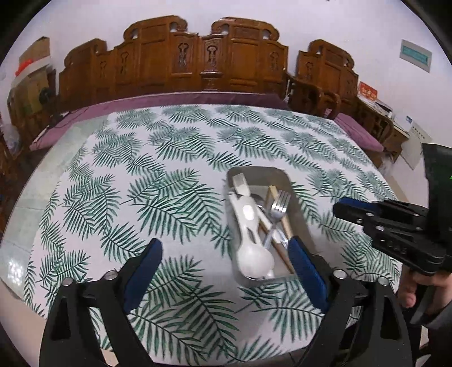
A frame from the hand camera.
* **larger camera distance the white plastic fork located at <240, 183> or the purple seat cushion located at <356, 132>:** The purple seat cushion
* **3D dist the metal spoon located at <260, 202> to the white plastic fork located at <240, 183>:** 5.5 cm
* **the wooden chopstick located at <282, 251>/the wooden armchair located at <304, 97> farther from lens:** The wooden armchair
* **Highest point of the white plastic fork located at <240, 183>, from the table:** 3.9 cm
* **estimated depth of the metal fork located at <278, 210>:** 31.5 cm
